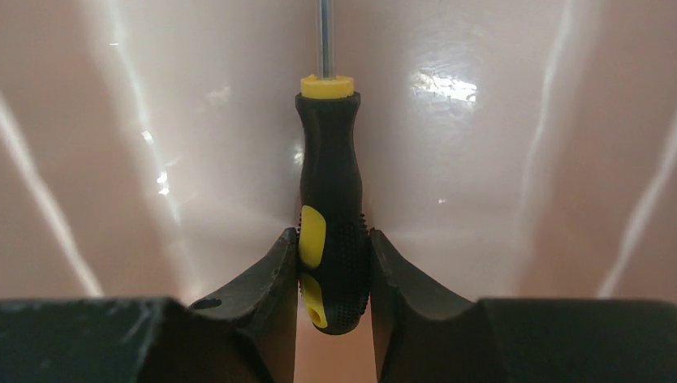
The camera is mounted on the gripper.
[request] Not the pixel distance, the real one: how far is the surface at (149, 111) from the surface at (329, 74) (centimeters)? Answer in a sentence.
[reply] The direct distance between the surface at (149, 111) and the surface at (329, 74) works out to 7 cm.
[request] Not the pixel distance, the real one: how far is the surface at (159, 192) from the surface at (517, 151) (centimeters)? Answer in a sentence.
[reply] The direct distance between the surface at (159, 192) and the surface at (517, 151) works out to 15 cm.
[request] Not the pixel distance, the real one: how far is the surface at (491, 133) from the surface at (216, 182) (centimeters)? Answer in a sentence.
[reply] The direct distance between the surface at (491, 133) and the surface at (216, 182) works out to 11 cm.
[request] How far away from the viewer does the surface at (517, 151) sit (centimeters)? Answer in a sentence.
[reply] Along the camera's viewing axis, the surface at (517, 151) is 14 cm out.
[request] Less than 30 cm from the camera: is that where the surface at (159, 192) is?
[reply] Yes
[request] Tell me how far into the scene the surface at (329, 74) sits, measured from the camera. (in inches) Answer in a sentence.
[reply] The range from the camera to the surface at (329, 74) is 4 in.
